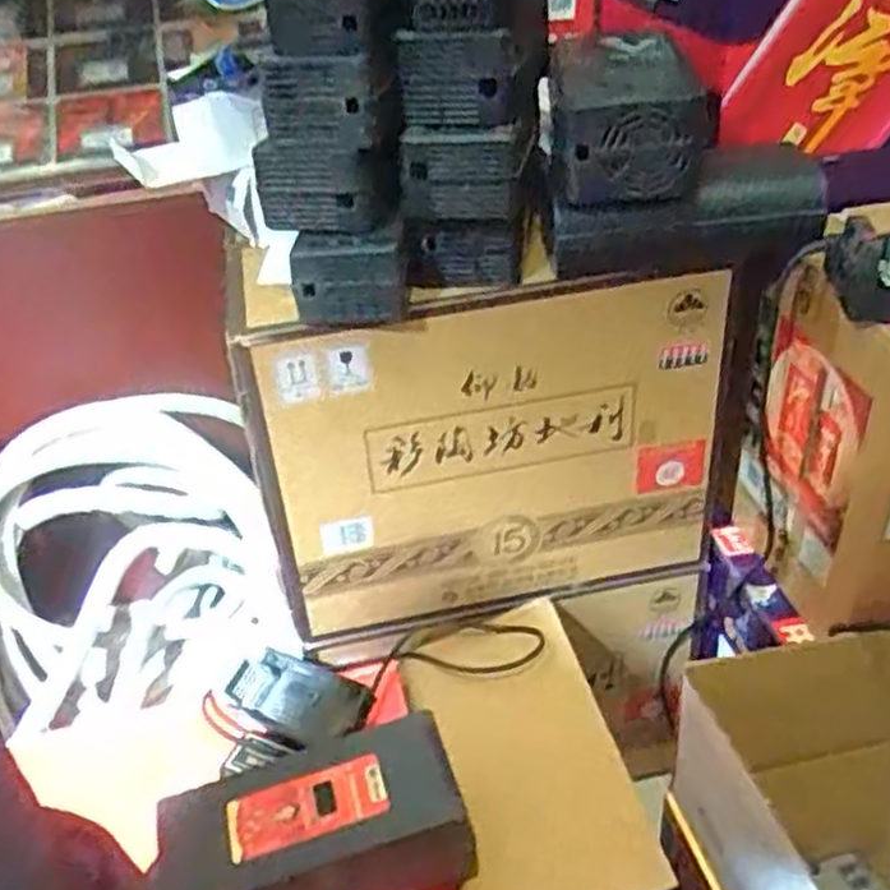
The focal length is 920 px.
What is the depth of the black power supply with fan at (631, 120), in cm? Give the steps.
Opposite edges: (629, 31), (629, 207)
Real size ≈ 13.0 cm
Size in pixels = 207 - 31 = 176 px
Distance = focal length × real size / size in pixels = 920 × 13.0 / 176 = 68.0 cm
